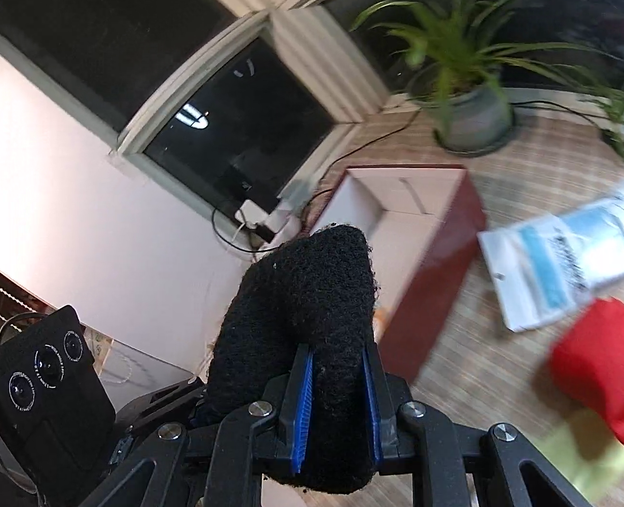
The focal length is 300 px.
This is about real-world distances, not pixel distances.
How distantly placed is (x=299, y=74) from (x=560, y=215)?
23.41 inches

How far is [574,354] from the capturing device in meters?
0.163

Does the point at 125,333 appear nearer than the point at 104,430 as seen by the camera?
No

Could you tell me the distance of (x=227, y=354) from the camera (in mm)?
120

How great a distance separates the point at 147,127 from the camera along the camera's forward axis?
44.7 centimetres

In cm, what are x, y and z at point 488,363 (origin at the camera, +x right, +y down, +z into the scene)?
(17.5, 10.9, 24.6)

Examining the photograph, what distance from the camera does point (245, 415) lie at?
7.1 centimetres

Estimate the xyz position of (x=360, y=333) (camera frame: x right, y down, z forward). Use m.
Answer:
(0.018, 0.030, 0.109)

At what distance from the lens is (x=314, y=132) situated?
68.5 centimetres

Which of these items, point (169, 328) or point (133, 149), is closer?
point (133, 149)

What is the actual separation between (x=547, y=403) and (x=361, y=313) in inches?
9.15

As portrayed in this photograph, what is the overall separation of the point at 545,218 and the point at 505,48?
249mm

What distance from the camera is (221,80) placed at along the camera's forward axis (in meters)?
0.528

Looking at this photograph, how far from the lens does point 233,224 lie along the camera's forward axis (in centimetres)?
59.6

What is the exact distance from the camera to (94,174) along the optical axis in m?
0.398

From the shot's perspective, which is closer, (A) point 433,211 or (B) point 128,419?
(B) point 128,419

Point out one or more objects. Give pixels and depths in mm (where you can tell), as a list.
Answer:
- tatami-like floor (504, 413): 206 mm
- yellow cloth (587, 461)
- open box (437, 249): 259 mm
- black glove (306, 307): 115 mm
- red cushion (616, 369)

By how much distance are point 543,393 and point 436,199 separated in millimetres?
261
